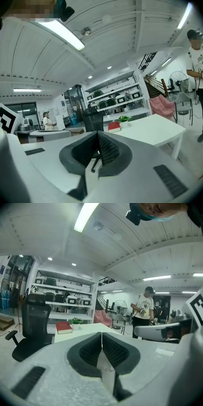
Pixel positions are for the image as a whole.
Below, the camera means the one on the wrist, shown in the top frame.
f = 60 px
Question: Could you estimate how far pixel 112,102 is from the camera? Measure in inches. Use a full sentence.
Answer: Pixel 112,102 appears at a camera distance of 80.0 inches.

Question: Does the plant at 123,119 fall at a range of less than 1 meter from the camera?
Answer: Yes

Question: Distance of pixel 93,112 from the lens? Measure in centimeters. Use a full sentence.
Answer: Pixel 93,112 lies at roughly 125.1 centimeters from the camera.

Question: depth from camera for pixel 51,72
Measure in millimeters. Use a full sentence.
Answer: The estimated depth of pixel 51,72 from the camera is 1726 millimeters.

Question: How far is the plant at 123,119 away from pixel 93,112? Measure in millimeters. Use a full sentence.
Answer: The plant at 123,119 and pixel 93,112 sit about 677 millimeters from each other.

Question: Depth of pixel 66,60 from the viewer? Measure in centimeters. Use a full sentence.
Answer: Seen from the camera, pixel 66,60 lies at a depth of 156.2 centimeters.

